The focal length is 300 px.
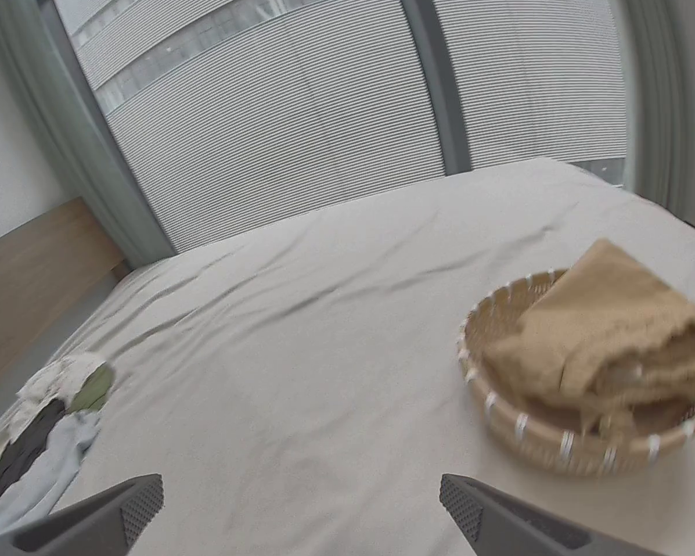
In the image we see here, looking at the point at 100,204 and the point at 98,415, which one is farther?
the point at 100,204

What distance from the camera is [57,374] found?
0.50 meters

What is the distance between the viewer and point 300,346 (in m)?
0.47

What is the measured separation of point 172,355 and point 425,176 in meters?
1.17

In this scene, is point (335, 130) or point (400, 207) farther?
point (335, 130)

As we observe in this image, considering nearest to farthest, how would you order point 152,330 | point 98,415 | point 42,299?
1. point 98,415
2. point 152,330
3. point 42,299

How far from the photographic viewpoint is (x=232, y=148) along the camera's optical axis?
3.902 ft

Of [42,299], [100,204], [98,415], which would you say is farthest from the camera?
[100,204]

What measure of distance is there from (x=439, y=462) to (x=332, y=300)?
35.6 centimetres

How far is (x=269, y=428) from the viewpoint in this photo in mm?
344

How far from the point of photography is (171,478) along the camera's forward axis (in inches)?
11.71

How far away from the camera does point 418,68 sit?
1075 millimetres

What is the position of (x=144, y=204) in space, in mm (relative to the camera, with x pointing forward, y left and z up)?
(1217, 936, 382)

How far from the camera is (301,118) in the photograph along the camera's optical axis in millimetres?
1151

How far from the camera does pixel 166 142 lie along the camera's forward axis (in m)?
1.15

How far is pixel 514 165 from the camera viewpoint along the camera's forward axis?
1.02 m

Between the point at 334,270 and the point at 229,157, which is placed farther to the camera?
the point at 229,157

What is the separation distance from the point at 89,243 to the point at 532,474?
164.3 cm

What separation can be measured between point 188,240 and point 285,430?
129.9cm

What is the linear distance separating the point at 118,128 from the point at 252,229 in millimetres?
825

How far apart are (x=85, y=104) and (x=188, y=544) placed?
1622mm

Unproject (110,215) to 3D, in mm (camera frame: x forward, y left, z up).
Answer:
(1145, 1085, 335)

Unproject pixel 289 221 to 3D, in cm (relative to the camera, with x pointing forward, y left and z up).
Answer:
(114.8, 21.9, 22.2)
